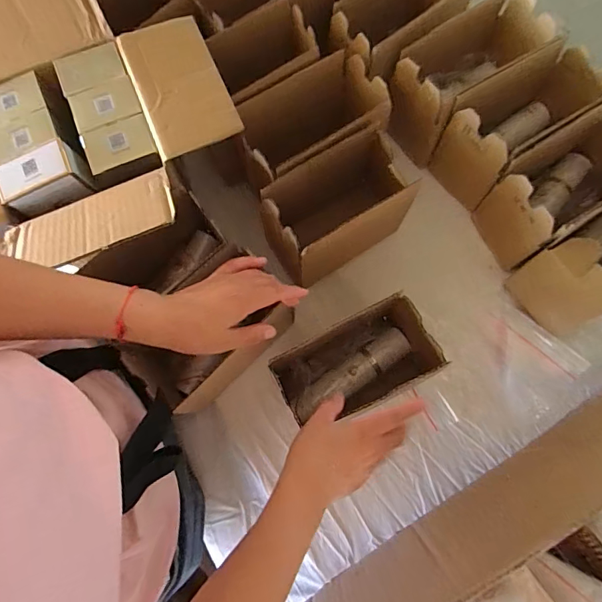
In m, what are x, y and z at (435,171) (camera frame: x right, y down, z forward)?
(0.207, -0.201, 0.687)

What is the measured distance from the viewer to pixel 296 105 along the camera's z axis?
0.595m

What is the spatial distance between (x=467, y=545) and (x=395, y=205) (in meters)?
0.366

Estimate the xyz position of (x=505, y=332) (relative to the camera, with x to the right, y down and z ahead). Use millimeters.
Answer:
(288, 44, 637)

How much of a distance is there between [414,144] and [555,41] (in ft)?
0.692

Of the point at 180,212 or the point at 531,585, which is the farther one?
the point at 180,212

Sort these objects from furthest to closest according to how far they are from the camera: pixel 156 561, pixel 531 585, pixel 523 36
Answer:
pixel 523 36, pixel 531 585, pixel 156 561

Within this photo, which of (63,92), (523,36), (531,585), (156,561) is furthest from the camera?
(523,36)

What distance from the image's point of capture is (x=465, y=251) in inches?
27.01

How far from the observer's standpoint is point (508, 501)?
1.553 feet

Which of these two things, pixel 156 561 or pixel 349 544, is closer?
pixel 156 561

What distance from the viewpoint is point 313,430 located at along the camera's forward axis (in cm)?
42.2

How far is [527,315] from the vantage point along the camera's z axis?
63.8 cm

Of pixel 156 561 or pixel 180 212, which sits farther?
pixel 180 212

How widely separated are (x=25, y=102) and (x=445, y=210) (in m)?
0.592

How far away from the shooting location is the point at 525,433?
607 mm

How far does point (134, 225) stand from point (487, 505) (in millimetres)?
467

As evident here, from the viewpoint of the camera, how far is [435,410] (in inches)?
24.82

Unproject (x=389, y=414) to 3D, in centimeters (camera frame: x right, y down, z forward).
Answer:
(8.4, 10.8, 43.3)

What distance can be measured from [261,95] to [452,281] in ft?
1.253

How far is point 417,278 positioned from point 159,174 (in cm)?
40.5

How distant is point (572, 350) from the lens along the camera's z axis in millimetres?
607

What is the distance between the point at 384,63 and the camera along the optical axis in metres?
0.581
